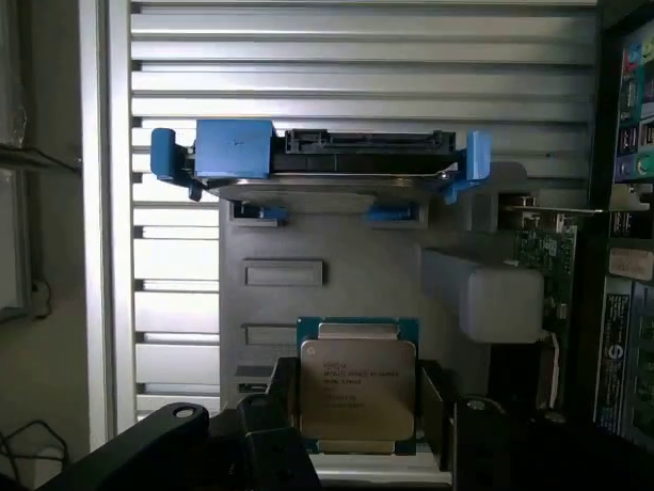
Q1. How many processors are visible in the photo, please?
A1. There is one processor.

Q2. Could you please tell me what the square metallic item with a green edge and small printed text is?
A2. It is a computer processor (CPU).

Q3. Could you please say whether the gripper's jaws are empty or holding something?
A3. Holding something

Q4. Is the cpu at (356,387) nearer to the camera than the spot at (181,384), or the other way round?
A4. cpu at (356,387)

